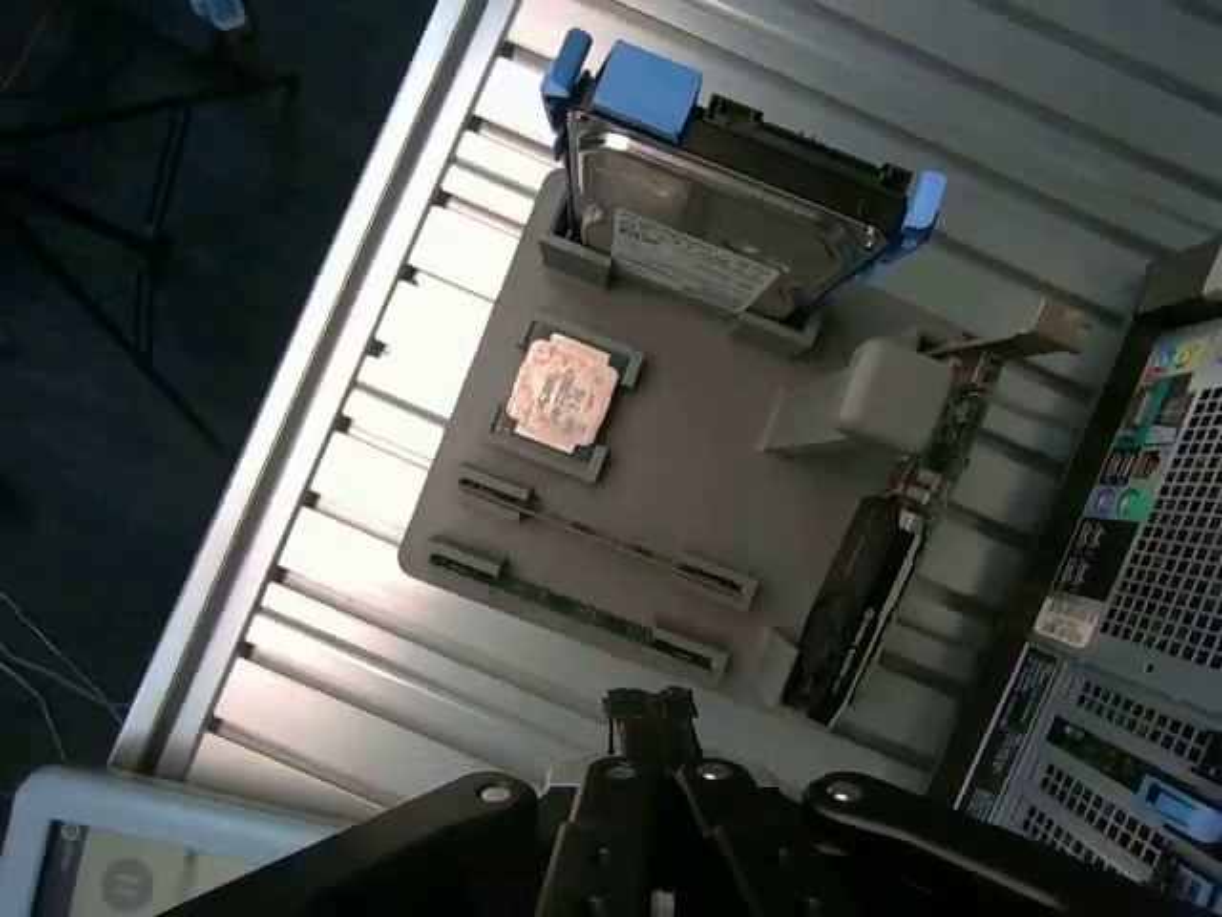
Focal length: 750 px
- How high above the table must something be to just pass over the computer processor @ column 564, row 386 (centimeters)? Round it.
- 2 cm
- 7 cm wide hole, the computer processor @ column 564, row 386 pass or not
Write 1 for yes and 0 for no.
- 1
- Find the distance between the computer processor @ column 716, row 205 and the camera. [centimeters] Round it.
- 23 cm
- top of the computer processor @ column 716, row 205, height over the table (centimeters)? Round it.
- 16 cm
